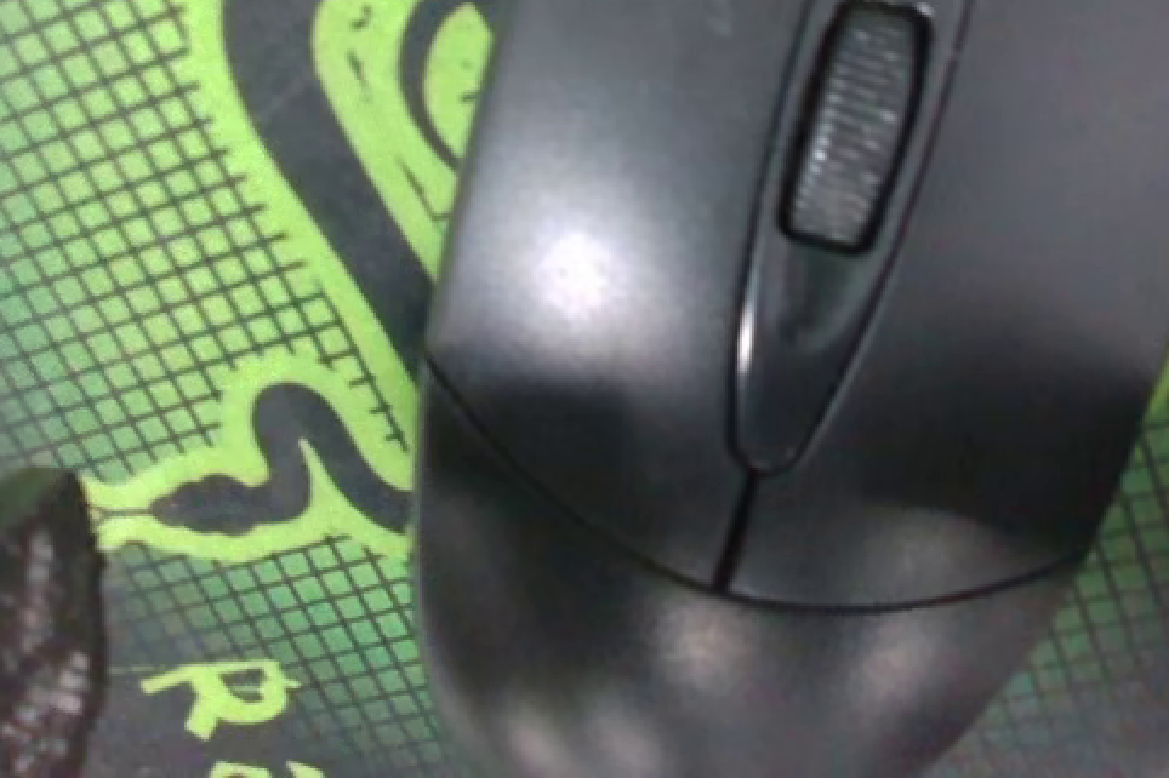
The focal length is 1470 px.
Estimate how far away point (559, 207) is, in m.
0.12
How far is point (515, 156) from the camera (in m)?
0.12
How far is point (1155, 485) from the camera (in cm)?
14.8
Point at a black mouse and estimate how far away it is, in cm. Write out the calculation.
Pixel: (617, 221)
Edges: (456, 210), (1156, 381)
Size in the image = sqrt((1156 - 456)**2 + (381 - 210)**2) = 721 px
Actual size ~ 5.7 cm
Depth = focal length * actual size / size in the image = 1470 * 5.7 / 721 = 11.6 cm
